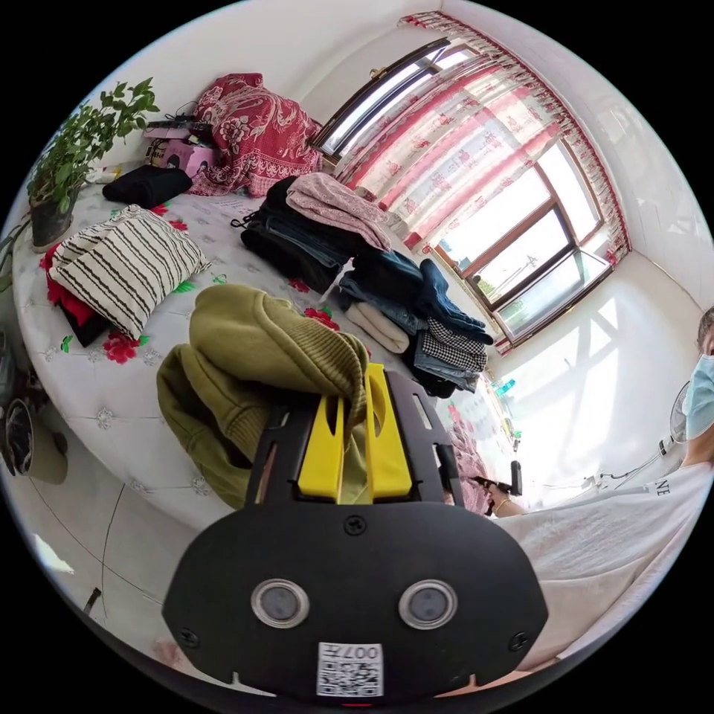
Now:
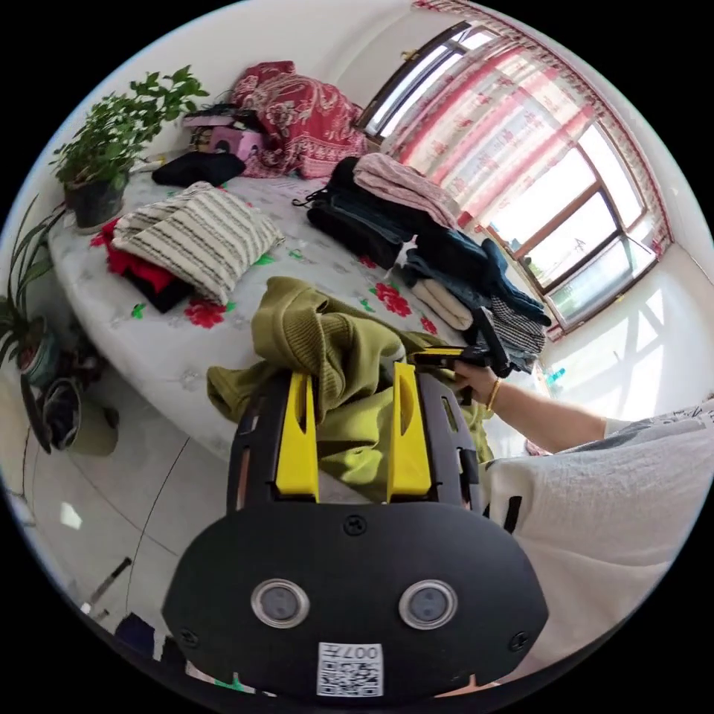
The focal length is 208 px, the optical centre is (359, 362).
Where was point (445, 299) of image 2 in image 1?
[380, 322]
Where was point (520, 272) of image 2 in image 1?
[468, 290]
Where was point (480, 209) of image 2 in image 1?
[429, 230]
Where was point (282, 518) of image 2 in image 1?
on the gripper
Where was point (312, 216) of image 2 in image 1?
[246, 238]
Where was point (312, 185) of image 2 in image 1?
[256, 204]
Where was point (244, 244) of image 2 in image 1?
[158, 275]
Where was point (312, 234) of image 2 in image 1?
[243, 257]
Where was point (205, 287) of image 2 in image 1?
[118, 322]
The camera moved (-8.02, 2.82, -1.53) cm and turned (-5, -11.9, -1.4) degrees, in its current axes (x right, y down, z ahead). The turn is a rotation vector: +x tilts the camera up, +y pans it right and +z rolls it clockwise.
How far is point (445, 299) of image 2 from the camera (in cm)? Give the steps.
In image 1: (380, 322)
Lens distortion: too large to triangulate
Depth ≈ 64.5 cm
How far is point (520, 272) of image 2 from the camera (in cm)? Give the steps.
In image 1: (468, 290)
Lens distortion: too large to triangulate
Depth ≈ 147.3 cm
